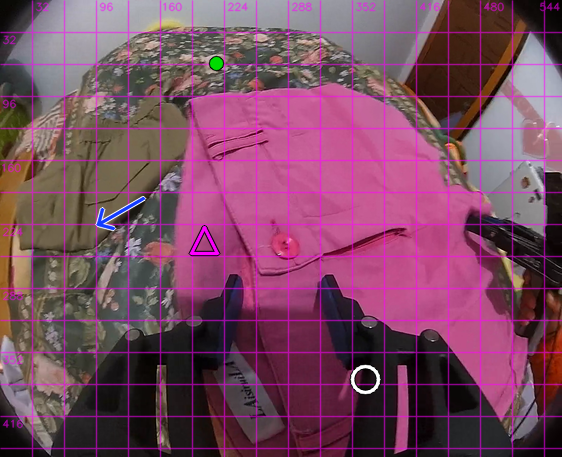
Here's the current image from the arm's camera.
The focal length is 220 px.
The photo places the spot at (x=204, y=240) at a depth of 11.7cm.
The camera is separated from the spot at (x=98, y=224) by 18.9cm.
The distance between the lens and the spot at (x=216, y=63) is 31.2cm.
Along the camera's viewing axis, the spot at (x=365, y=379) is 5.1cm out.
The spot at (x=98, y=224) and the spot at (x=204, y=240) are 19.0cm apart.
